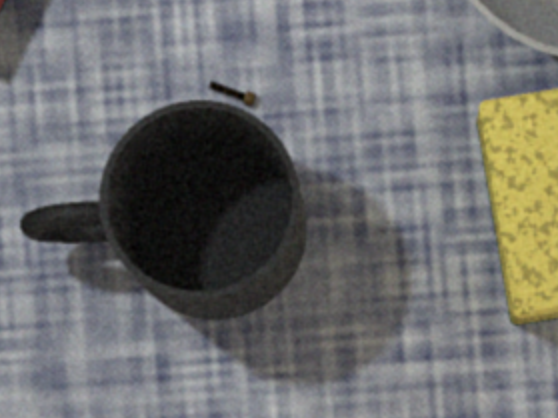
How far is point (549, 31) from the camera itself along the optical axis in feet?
3.329

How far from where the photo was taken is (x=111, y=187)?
3.132ft

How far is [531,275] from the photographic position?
98.1cm

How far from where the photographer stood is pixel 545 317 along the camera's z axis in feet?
3.263

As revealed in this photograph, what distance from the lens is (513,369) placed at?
1014mm

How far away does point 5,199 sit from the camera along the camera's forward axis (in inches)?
40.73

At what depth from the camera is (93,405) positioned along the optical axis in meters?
1.020
